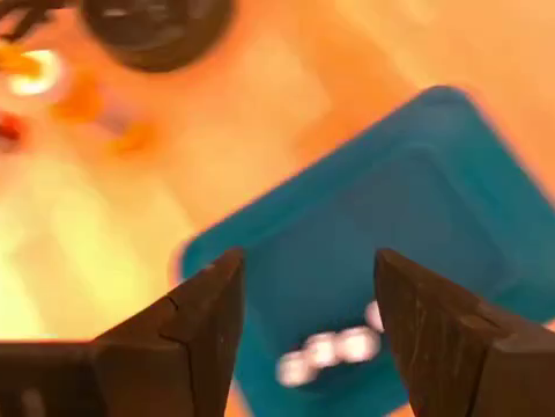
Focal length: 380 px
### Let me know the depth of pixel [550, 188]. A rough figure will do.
Approximately 24 centimeters

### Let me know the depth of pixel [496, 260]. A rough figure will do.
Approximately 23 centimeters

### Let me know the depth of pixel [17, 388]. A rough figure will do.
Approximately 4 centimeters

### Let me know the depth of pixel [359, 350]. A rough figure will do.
Approximately 20 centimeters

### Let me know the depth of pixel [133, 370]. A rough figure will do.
Approximately 4 centimeters

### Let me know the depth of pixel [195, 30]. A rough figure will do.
Approximately 27 centimeters

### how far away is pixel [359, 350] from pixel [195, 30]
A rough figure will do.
Approximately 24 centimeters

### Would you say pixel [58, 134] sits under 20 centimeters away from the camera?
No

